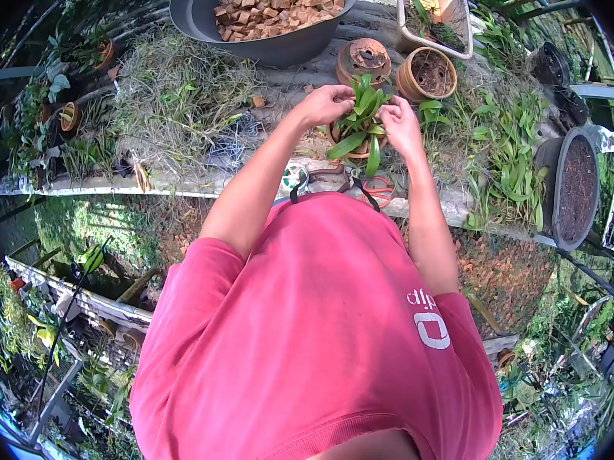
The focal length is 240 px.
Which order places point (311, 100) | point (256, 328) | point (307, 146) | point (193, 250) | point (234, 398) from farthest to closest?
point (307, 146) > point (311, 100) > point (193, 250) > point (256, 328) > point (234, 398)

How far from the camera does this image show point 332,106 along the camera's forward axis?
14.79 inches

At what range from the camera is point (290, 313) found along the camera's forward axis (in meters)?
0.203

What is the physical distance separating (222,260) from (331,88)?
1.151ft

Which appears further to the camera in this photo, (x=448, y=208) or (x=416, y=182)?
(x=448, y=208)

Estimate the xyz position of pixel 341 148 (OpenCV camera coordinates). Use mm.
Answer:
(72, -171, 476)

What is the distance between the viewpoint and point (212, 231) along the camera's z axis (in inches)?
12.07

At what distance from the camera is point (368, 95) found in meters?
0.424

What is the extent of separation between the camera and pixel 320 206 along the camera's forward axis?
0.394m

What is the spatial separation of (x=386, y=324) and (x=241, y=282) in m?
0.174

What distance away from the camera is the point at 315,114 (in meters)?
0.365

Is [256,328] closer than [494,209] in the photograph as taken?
Yes

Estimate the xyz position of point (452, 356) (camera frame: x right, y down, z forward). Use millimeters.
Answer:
(155, 132, 188)

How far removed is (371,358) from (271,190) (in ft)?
0.912

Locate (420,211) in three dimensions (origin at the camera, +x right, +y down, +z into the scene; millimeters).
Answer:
(203, -34, 386)

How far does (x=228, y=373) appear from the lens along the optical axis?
156 millimetres

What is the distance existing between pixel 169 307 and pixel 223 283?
2.89 inches

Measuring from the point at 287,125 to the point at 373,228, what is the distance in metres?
0.214

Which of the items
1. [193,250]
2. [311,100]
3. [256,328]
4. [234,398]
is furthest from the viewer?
[311,100]

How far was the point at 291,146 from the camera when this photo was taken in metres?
0.365

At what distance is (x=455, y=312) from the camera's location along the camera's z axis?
27.4 cm

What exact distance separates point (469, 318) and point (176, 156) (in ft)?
2.542

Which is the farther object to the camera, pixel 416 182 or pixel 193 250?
pixel 416 182
